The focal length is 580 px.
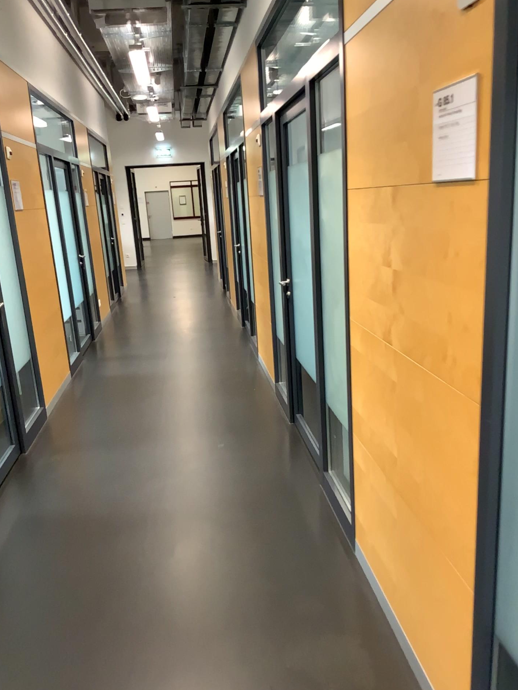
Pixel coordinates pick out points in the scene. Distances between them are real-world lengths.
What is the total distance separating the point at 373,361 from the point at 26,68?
14.7 feet

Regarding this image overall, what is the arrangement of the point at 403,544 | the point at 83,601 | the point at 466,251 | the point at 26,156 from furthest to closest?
the point at 26,156 → the point at 83,601 → the point at 403,544 → the point at 466,251

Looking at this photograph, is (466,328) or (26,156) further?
(26,156)

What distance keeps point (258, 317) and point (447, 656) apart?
3.54m

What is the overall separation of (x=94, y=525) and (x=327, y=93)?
8.11 ft

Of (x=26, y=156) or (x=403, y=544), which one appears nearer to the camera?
(x=403, y=544)

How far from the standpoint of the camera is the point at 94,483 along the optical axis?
335 cm

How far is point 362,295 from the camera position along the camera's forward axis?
2108 millimetres

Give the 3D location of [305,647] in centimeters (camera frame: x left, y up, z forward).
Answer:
(-16, -108, 208)

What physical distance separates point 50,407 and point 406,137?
3.81m

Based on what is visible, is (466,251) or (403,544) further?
(403,544)

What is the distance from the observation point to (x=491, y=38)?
3.64ft

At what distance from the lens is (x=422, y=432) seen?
167 cm

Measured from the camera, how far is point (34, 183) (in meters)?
4.34

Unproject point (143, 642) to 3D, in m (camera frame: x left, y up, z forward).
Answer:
(0.42, -1.09, 2.15)

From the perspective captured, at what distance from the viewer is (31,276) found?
4325mm

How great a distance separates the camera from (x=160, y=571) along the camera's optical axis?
2536 millimetres

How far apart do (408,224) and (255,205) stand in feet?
9.74

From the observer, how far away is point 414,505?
5.88 feet

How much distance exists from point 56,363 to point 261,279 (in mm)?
1873

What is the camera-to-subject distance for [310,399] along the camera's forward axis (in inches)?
146

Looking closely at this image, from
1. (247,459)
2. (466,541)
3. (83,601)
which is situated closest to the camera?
(466,541)

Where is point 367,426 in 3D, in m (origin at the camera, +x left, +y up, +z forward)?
(-0.41, -0.31, 2.19)
